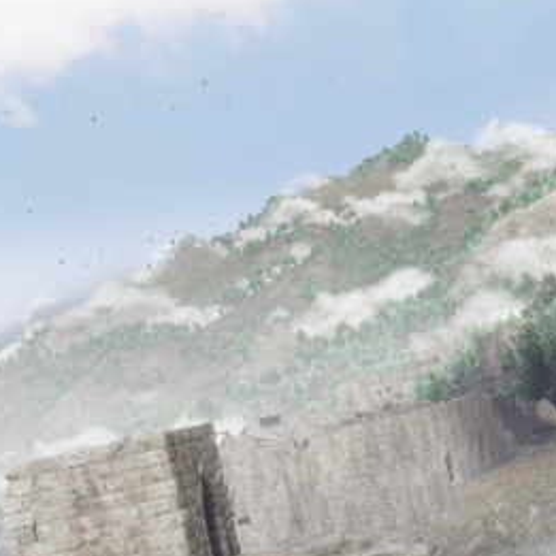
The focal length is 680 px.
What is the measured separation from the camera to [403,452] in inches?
1691

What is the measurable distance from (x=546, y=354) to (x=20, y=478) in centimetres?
4332

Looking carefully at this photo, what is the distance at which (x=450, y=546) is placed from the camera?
135ft

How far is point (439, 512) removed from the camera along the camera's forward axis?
42.3m

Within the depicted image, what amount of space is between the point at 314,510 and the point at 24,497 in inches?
1265

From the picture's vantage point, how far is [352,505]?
4497 cm

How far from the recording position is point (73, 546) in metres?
17.8

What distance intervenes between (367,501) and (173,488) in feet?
98.3

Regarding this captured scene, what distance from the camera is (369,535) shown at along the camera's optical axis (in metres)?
20.8

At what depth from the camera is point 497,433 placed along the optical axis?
55.3 m

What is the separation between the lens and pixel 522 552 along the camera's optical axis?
120 feet

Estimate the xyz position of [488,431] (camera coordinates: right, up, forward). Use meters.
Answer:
(17.93, -13.25, 54.59)

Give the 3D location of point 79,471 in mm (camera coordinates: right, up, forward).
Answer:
(-5085, -5241, 18091)

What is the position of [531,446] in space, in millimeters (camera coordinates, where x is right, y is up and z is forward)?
(22184, -14936, 55679)

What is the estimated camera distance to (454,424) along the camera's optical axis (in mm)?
48890
